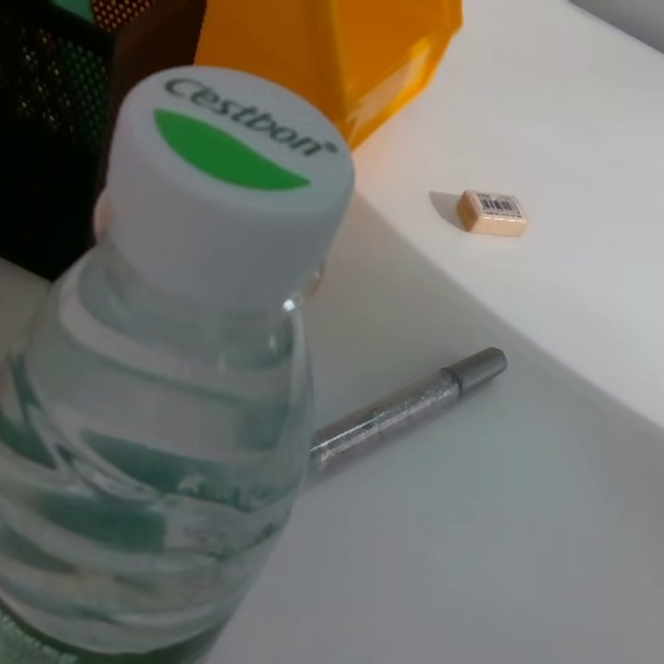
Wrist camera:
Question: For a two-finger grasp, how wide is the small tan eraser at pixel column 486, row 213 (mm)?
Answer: around 20 mm

